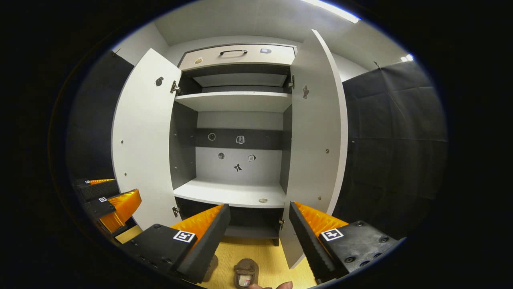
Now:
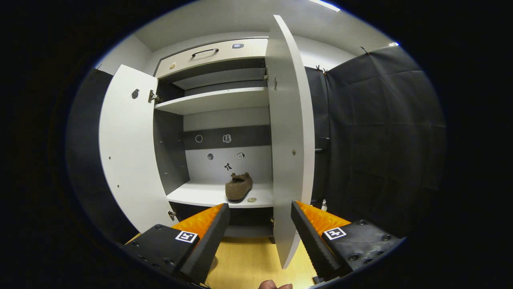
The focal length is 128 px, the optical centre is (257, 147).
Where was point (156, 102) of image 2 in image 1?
[177, 93]
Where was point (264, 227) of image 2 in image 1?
[268, 228]
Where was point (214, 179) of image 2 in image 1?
[222, 178]
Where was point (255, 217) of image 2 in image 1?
[259, 218]
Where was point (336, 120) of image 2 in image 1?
hidden
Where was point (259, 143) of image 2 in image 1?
[271, 147]
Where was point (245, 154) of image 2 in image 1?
[256, 157]
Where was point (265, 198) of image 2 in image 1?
[276, 200]
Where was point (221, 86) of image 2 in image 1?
[240, 88]
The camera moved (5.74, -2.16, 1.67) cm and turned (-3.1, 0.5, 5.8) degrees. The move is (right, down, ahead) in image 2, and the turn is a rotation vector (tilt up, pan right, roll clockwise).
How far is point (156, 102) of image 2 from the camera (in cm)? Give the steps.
Match in image 1: (177, 93)
Lens distortion: too large to triangulate
Estimated depth ≈ 37.5 cm
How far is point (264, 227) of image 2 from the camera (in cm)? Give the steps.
Match in image 1: (268, 228)
Lens distortion: too large to triangulate
Estimated depth ≈ 48.6 cm
